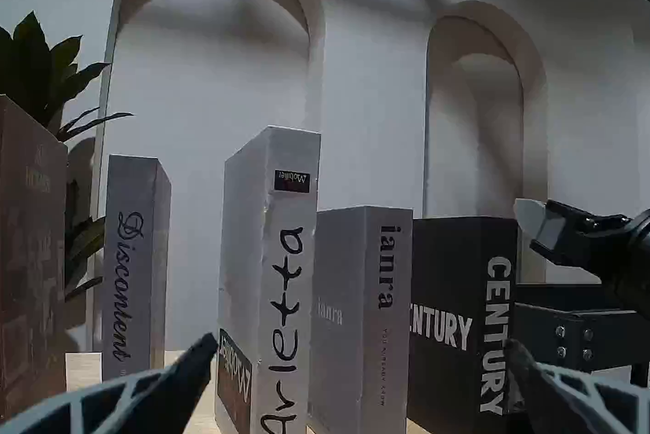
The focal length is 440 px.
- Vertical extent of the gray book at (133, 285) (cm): 23.1
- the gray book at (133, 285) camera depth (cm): 27.8
